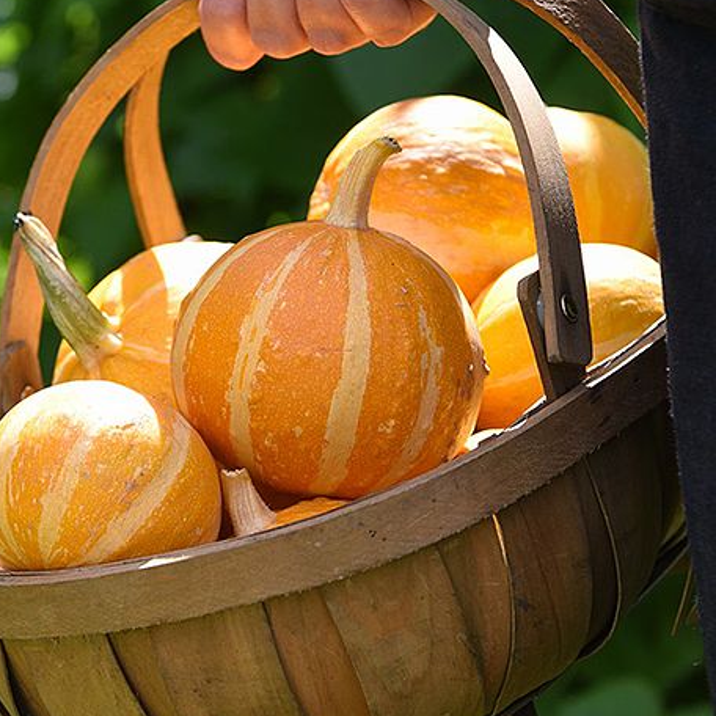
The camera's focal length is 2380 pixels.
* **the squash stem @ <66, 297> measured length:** 2.7 inches
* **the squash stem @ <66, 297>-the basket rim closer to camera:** the basket rim
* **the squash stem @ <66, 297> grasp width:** 0.6 inches
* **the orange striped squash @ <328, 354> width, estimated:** 4.4 inches
